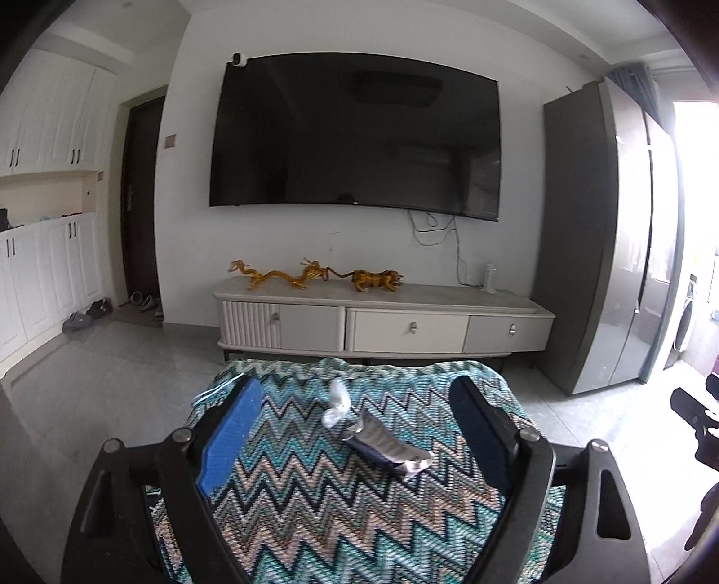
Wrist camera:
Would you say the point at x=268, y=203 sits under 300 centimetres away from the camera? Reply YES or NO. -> YES
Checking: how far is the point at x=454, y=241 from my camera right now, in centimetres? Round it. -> 144 centimetres
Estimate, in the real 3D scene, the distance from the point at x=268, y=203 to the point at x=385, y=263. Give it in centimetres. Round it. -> 69 centimetres
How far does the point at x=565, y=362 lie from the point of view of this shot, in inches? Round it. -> 46 inches
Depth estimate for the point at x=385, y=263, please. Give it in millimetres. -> 1471 millimetres
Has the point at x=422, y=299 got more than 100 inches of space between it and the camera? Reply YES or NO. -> NO
